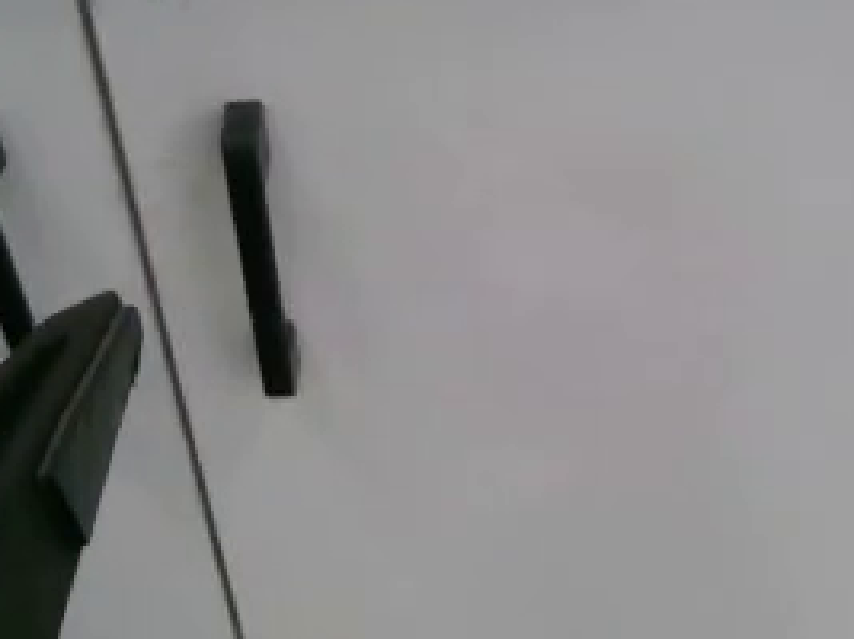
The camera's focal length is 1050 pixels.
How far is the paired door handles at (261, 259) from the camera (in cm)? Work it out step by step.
Real span ≈ 9.6 cm
Opposite edges: (238, 104), (281, 395)
Apparent span = √((281 − 238)² + (395 − 104)²) = 294 px
Distance from the camera = focal length × real span ÷ apparent span = 1050 × 9.6 ÷ 294 = 34.3 cm
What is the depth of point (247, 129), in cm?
30.2
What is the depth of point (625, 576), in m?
0.439
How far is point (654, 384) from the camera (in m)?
0.376
